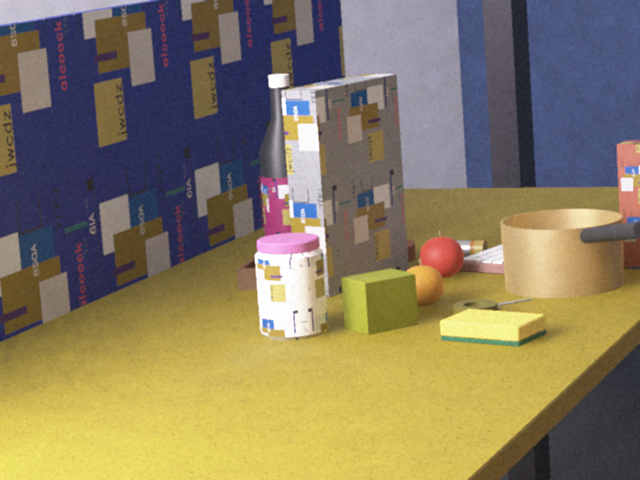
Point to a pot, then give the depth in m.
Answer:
[565,252], 2.703 m

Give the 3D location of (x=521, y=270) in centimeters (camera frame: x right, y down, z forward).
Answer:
(27.7, 4.2, 273.8)

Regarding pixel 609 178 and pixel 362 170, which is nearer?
pixel 362 170

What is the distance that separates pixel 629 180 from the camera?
9.366 ft

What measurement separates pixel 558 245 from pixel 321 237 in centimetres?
34.1

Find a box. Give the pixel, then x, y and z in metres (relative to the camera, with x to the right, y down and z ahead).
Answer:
(380, 301), at (0.078, 0.080, 2.576)

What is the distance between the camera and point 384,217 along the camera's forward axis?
293.0 centimetres

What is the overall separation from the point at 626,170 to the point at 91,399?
92.2cm

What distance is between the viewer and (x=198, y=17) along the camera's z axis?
323.3 cm

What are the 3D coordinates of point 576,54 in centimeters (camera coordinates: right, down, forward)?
(79.5, -57.5, 617.8)

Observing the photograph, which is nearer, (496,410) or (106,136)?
(496,410)

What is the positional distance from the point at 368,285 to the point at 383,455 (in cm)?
56.5

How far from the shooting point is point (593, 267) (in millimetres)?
2713

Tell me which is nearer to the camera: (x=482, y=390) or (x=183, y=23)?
(x=482, y=390)

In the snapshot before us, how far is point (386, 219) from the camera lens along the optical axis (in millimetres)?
2935

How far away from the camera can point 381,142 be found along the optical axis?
291.5 centimetres

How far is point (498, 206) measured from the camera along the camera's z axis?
138.39 inches

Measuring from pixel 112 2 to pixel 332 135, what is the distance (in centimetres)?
301.6

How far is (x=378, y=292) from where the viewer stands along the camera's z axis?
2.573 meters
